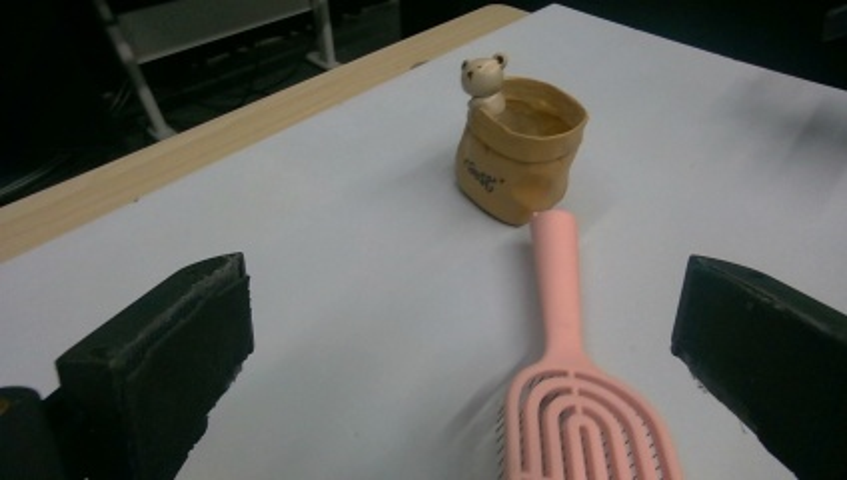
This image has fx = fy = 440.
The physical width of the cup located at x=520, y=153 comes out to 7.4 centimeters.
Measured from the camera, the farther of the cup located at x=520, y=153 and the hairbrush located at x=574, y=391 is the cup.
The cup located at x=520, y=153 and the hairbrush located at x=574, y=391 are 14.2 centimeters apart.
